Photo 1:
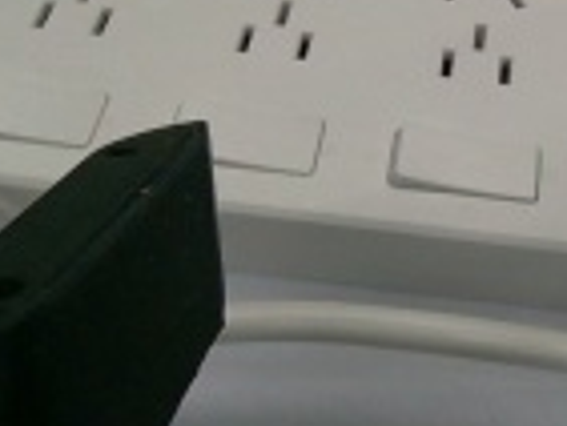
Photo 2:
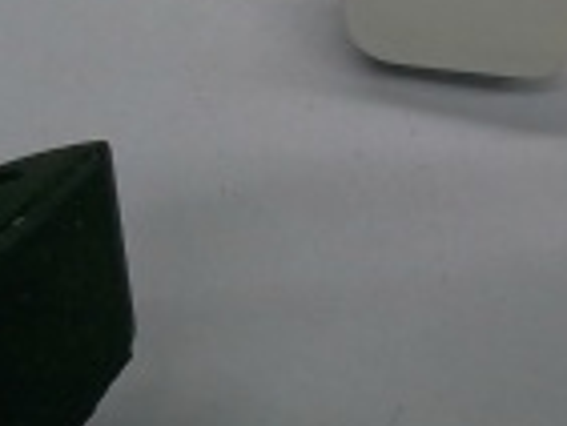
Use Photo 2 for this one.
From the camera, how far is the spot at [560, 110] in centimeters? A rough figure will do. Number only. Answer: 13
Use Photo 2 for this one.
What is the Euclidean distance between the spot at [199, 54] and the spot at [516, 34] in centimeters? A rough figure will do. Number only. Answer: 5
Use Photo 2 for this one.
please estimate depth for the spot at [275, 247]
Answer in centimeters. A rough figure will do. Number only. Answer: 13
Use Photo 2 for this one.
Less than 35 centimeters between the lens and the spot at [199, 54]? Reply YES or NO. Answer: YES
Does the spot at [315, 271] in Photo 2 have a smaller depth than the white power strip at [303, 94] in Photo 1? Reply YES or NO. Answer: YES
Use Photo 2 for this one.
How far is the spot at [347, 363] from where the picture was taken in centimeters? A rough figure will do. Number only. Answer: 12
